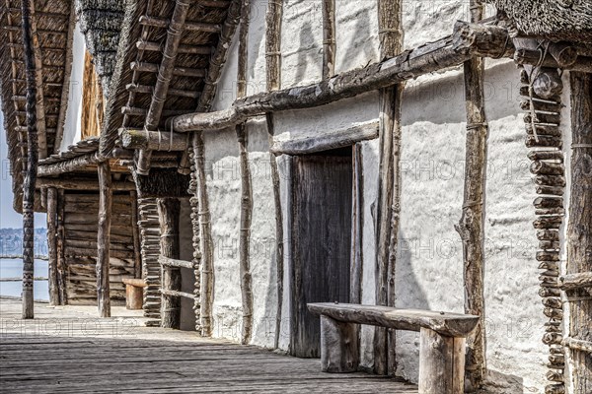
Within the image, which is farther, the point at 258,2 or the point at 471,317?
the point at 258,2

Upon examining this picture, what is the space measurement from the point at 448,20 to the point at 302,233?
2.81 m

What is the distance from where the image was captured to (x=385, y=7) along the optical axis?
26.7 feet

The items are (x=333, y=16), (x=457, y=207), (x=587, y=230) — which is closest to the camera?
(x=587, y=230)

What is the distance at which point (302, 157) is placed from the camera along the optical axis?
9523mm

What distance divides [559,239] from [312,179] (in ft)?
11.7

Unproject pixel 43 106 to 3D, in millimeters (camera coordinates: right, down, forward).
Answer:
(-3941, -1411, 16516)

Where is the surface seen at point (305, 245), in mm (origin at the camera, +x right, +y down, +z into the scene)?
(84, 439, 9500)

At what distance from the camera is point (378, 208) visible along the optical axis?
8.13m

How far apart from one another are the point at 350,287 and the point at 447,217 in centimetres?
158

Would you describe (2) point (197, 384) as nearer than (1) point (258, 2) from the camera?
Yes

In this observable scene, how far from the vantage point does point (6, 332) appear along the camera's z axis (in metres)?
11.5

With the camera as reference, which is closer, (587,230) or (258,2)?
(587,230)

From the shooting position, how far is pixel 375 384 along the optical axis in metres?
7.48

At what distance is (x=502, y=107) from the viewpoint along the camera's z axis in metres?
6.81

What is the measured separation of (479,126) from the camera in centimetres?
695

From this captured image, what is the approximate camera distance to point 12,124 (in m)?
16.9

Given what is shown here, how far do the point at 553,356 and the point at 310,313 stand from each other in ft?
11.6

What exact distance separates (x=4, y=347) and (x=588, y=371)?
19.1 feet

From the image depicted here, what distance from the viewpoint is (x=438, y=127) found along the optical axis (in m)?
7.47

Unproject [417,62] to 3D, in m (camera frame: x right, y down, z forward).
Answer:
(0.84, -0.93, 7.31)

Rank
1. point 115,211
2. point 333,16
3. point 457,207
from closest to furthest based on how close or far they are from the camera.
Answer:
point 457,207 → point 333,16 → point 115,211

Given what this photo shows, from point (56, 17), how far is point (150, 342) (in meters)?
6.39
